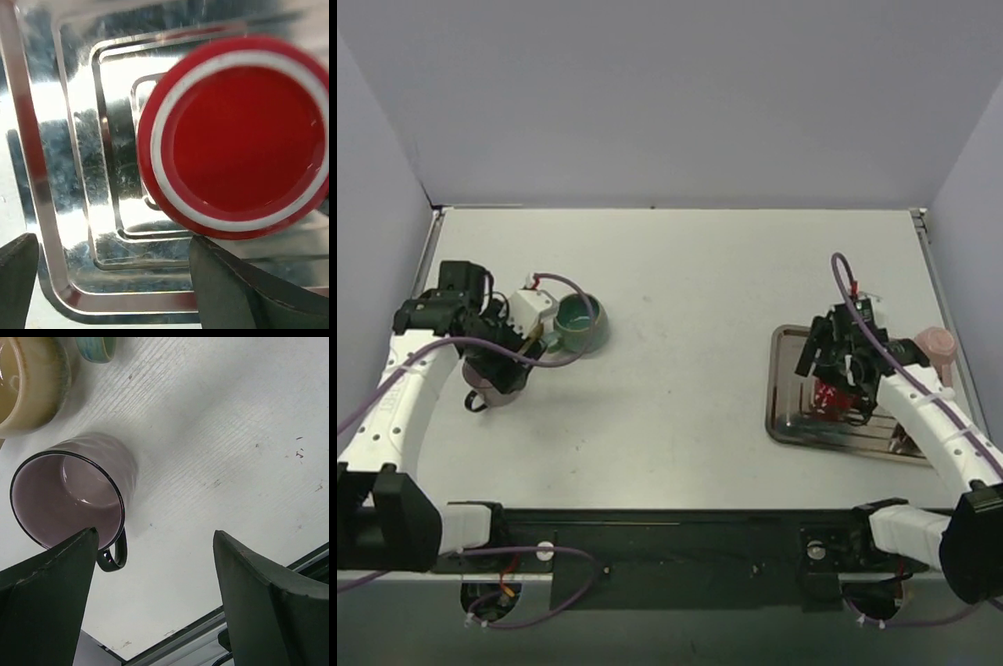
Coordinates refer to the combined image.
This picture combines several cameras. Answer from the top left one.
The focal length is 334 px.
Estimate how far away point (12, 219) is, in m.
0.25
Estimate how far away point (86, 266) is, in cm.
25.1
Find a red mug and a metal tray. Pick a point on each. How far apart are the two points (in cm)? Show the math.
Red mug: pixel (243, 137), depth ≈ 13.5 cm
Metal tray: pixel (34, 180), depth ≈ 23.6 cm
Gap across the image ≈ 11.1 cm
Depth gap = 23.6 − 13.5 = 10.1 cm
Straight-line distance = √(gap across the image² + depth gap²) = √(11.1² + 10.1²) = 15.0 cm
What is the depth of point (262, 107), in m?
0.13
